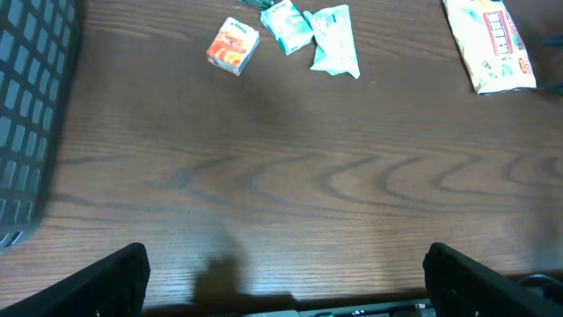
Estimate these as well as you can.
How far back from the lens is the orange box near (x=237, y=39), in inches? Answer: 16.6 inches
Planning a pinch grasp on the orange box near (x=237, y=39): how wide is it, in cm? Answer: 5.5 centimeters
